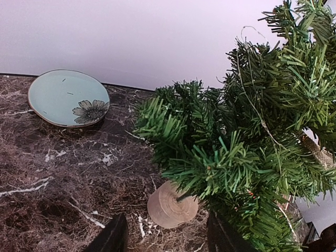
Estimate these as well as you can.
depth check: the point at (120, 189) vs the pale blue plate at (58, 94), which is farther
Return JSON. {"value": "pale blue plate at (58, 94)"}
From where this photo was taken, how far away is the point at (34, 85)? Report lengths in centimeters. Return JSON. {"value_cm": 32.7}
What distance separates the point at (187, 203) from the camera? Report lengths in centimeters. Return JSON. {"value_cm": 29.5}
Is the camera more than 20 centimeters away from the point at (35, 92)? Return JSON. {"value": true}
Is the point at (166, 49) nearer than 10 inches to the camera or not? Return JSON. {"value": false}
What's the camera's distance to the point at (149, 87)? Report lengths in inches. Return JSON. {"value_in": 24.3}
